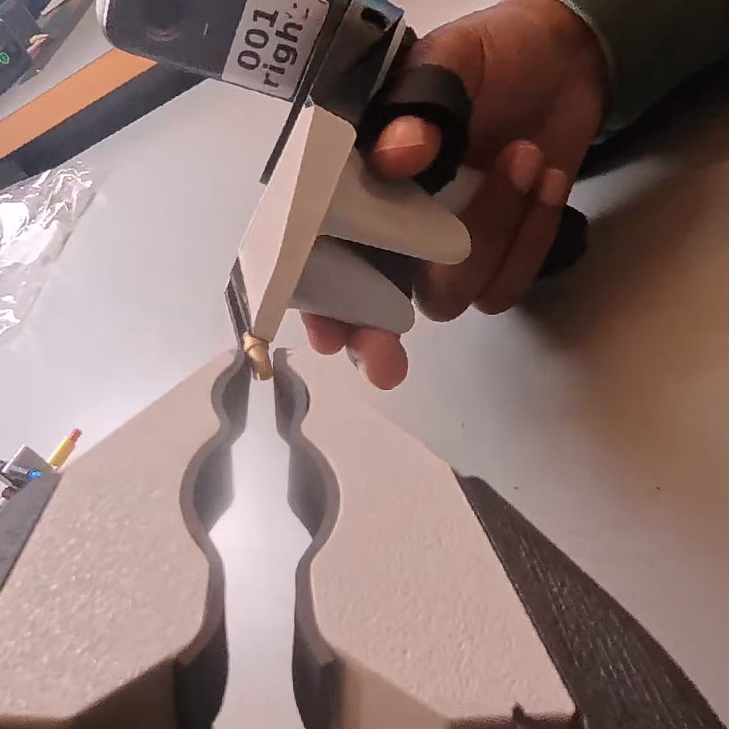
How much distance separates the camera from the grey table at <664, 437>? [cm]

22 cm.

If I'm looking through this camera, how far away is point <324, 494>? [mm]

94 mm.

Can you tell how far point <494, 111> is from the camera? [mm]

236 mm.

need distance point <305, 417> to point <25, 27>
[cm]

95 cm.

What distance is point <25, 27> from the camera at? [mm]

822 mm.

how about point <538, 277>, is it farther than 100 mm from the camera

Yes.

